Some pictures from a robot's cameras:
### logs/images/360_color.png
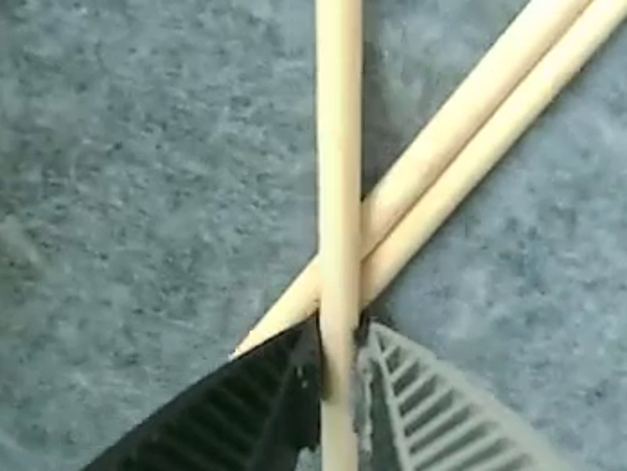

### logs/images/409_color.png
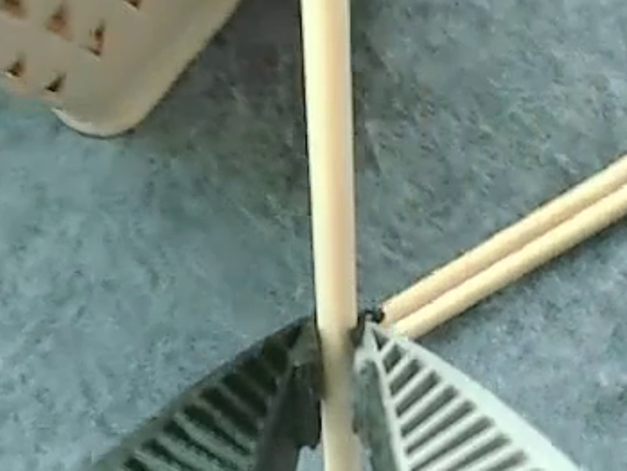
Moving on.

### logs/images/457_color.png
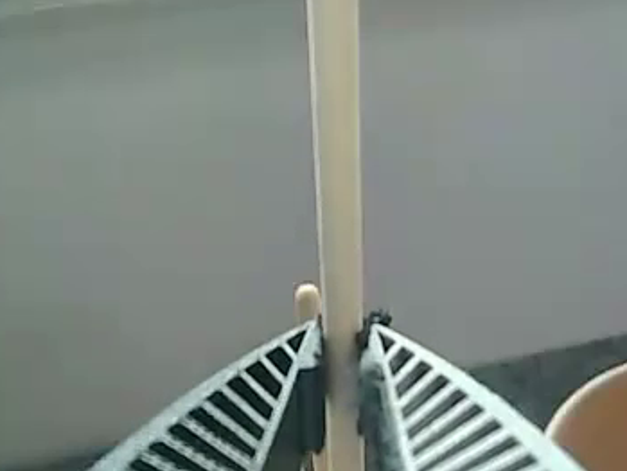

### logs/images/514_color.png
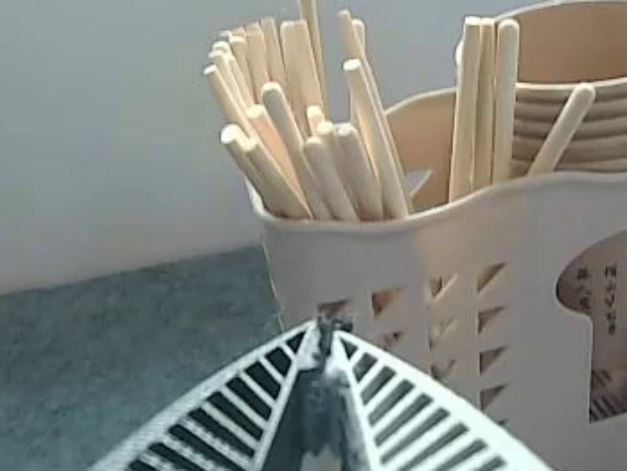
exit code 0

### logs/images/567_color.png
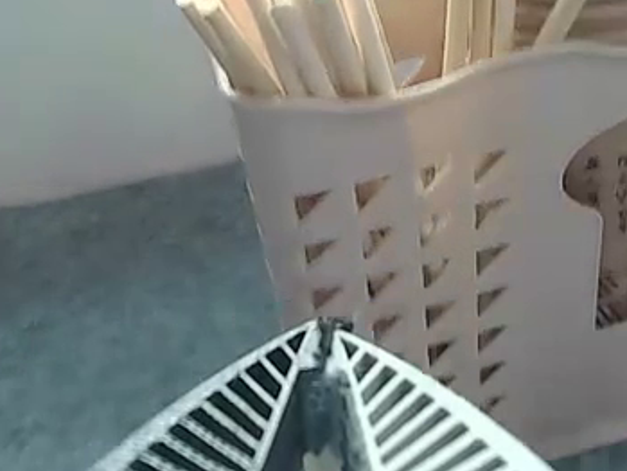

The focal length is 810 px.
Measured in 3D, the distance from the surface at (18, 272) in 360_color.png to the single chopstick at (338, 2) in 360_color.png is 66 mm.
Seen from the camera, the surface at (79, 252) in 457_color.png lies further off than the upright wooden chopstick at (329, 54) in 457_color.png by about 282 mm.
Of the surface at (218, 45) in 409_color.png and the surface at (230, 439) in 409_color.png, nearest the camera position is the surface at (230, 439) in 409_color.png.
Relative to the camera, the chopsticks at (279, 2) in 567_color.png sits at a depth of 171 mm.
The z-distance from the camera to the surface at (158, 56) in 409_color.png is 224 mm.
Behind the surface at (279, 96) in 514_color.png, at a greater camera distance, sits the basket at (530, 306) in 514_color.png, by 46 mm.
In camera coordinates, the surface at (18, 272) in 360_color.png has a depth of 129 mm.
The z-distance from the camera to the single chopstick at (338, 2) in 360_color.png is 102 mm.
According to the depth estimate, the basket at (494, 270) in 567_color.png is 230 mm from the camera.
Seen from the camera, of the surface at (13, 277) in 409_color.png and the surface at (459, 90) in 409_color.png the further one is the surface at (13, 277) in 409_color.png.
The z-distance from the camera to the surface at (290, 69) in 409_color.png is 221 mm.
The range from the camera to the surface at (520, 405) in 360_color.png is 126 mm.
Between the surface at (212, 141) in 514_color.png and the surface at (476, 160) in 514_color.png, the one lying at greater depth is the surface at (212, 141) in 514_color.png.
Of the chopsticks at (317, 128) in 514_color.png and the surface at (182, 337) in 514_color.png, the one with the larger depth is the surface at (182, 337) in 514_color.png.
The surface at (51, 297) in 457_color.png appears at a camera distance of 395 mm.
